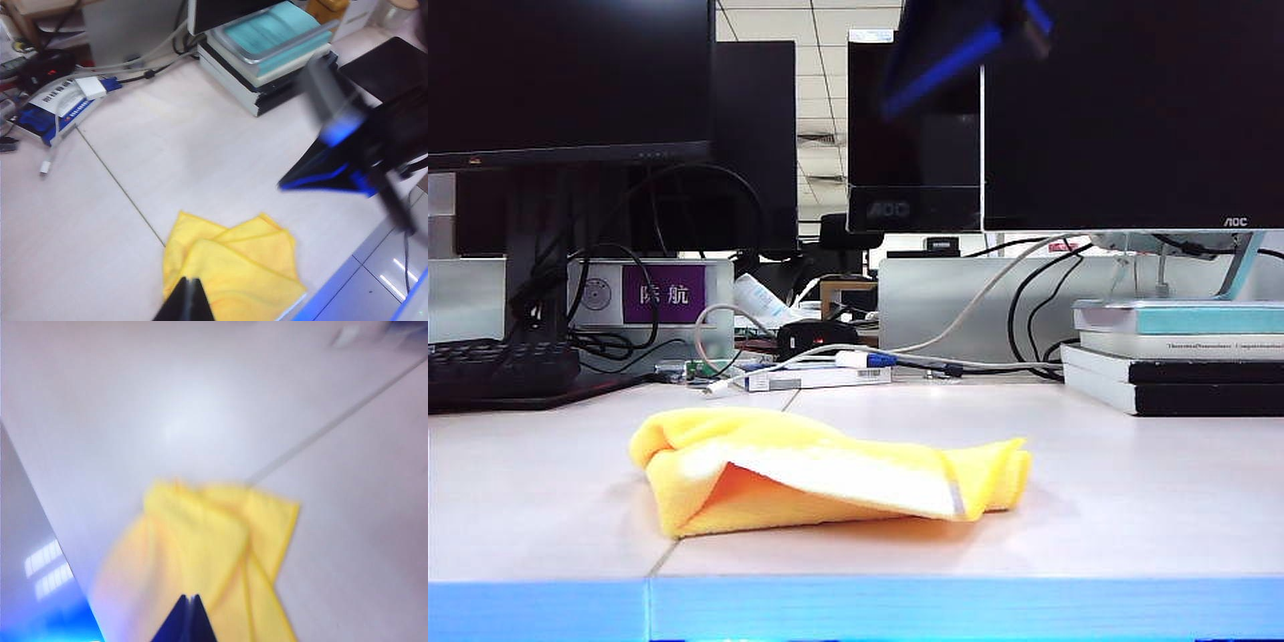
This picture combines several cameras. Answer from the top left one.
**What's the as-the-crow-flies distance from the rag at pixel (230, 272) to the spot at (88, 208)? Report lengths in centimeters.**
25.1

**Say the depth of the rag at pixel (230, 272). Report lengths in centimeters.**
46.2

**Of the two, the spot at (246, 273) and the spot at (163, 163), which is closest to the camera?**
spot at (246, 273)

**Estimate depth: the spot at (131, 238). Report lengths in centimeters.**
48.0

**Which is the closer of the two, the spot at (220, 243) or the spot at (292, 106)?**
spot at (220, 243)

